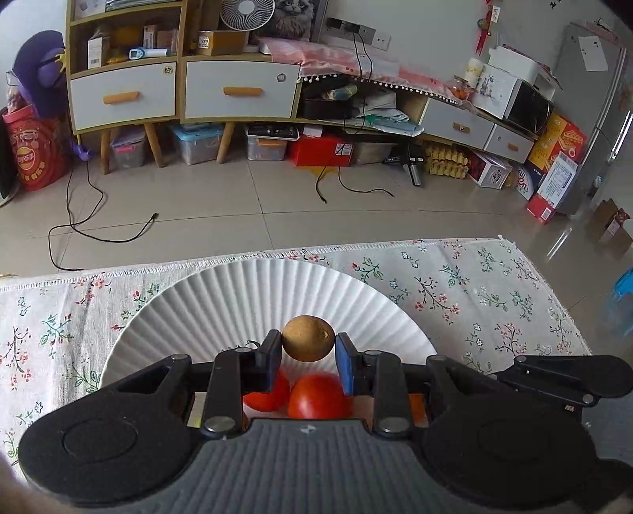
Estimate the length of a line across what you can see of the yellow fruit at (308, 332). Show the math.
True size ~ 2.4 cm
Edge pixels: (308, 315), (308, 361)
Size in pixels = 361 - 315 = 46 px
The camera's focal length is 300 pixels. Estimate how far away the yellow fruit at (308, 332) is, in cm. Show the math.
Distance from the camera = focal length * true size / size in pixels = 300 * 2.4 / 46 = 15.7 cm
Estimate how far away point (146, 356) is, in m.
0.152
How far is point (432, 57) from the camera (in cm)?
104.9
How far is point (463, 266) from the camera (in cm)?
32.2
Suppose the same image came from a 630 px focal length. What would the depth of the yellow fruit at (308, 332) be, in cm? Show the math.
Distance from the camera = focal length * true size / size in pixels = 630 * 2.4 / 46 = 32.9 cm
